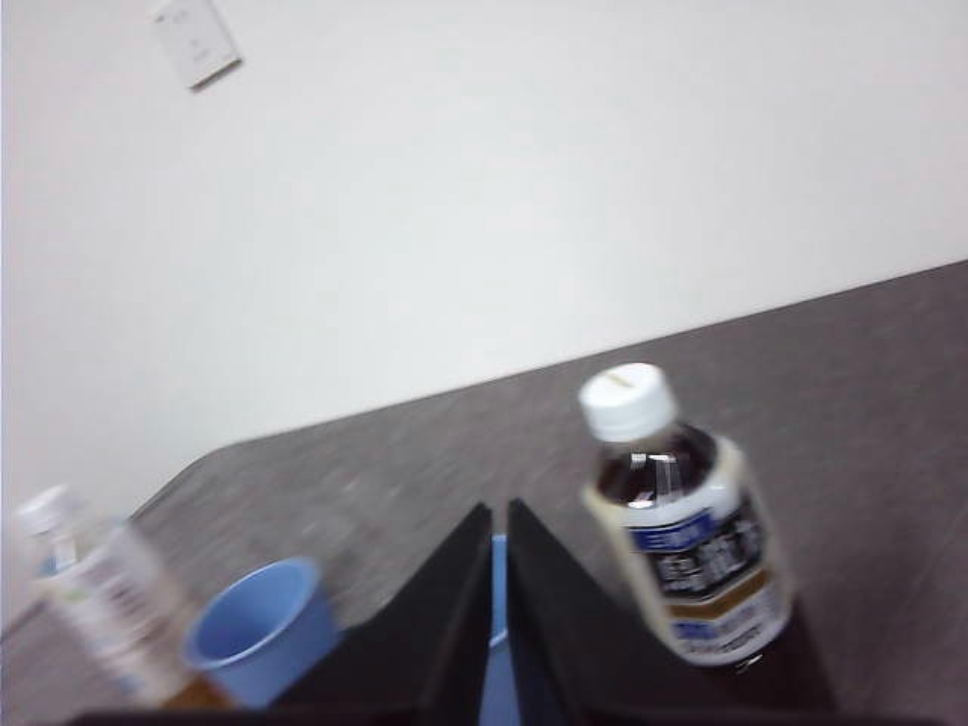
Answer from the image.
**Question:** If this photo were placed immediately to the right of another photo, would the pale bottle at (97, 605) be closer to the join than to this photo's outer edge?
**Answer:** yes

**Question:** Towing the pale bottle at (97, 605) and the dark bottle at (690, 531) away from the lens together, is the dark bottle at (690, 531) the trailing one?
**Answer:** yes

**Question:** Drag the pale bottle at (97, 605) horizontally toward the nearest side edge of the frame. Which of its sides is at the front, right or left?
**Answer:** left

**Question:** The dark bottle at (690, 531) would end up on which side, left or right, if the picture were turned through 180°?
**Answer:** left

